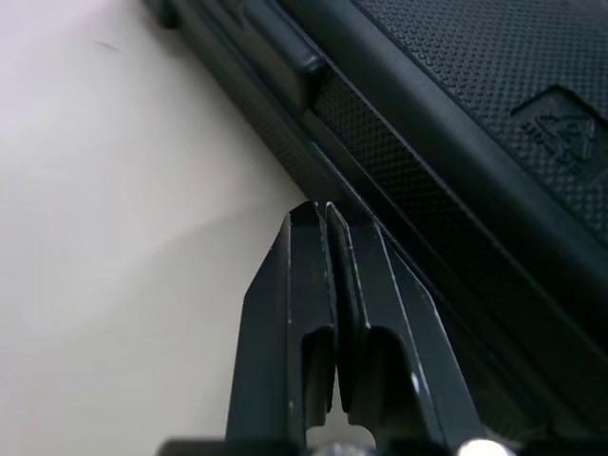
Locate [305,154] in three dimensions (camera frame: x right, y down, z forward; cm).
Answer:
(0.0, -1.9, 9.9)

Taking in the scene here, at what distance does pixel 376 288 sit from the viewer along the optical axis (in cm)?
6.1

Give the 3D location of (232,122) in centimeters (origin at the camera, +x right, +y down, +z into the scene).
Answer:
(-2.4, -3.5, 12.8)

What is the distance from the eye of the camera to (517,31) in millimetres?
86

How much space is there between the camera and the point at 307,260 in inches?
2.60

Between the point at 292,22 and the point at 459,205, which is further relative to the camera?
the point at 292,22

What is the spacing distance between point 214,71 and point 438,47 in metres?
0.08

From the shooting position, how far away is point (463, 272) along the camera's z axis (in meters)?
0.07

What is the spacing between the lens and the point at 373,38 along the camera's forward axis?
0.07m

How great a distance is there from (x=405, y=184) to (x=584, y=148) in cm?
3.3

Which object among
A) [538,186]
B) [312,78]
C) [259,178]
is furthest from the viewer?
[259,178]

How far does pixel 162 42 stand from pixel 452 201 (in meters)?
0.13

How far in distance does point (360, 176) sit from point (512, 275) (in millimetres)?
37

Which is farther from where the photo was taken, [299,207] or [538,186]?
[299,207]

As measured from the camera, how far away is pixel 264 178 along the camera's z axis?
118mm

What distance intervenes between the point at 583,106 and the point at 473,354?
0.06 metres

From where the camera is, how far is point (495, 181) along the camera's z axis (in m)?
0.06

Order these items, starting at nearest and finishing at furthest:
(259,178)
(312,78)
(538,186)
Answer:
(538,186), (312,78), (259,178)

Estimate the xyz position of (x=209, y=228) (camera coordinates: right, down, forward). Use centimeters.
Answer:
(-2.7, 0.1, 10.6)

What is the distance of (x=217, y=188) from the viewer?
0.11 m

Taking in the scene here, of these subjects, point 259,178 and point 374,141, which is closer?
point 374,141

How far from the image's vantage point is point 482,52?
79 mm
